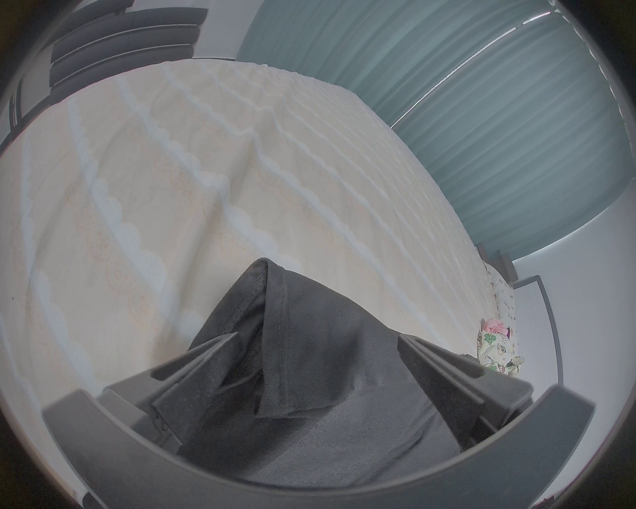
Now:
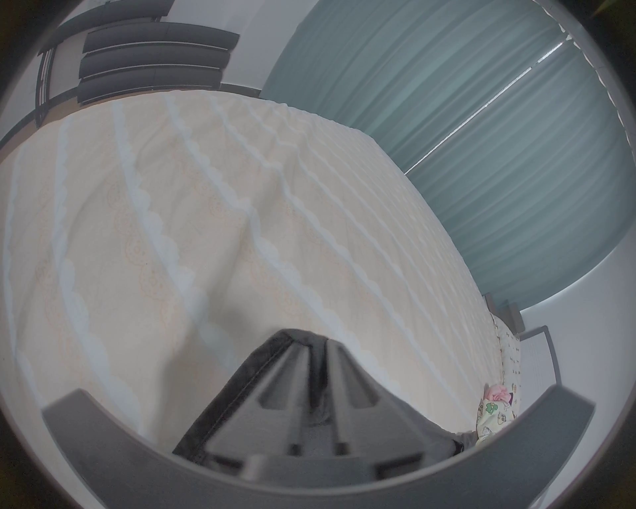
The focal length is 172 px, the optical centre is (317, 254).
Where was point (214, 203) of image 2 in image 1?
[222, 133]
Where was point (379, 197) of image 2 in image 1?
[363, 140]
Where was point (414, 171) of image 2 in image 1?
[399, 124]
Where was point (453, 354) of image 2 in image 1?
[445, 278]
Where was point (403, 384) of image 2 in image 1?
[400, 283]
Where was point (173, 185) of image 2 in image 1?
[186, 124]
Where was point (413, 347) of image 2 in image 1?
[404, 255]
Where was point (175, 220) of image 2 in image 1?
[193, 144]
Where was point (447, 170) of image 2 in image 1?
[433, 122]
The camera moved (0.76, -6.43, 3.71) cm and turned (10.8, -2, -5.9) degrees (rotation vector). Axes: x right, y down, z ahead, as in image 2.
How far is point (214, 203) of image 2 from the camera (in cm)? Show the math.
Match in image 1: (222, 133)
Lens distortion: too large to triangulate
Depth: about 13.6 cm
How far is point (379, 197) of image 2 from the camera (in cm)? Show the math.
Match in image 1: (363, 140)
Lens distortion: too large to triangulate
Depth: about 38.1 cm
